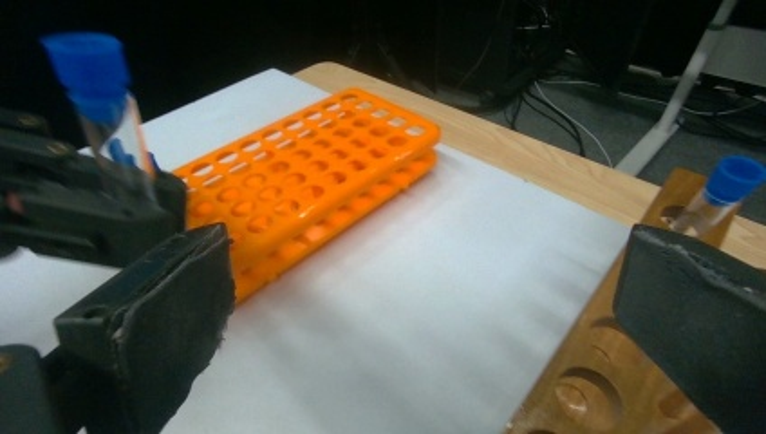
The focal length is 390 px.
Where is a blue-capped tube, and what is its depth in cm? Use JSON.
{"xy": [85, 56], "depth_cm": 9.6}
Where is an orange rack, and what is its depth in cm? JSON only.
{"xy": [298, 178], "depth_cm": 30.8}
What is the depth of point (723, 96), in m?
1.602
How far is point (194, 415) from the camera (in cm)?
22.7
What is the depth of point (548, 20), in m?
1.647
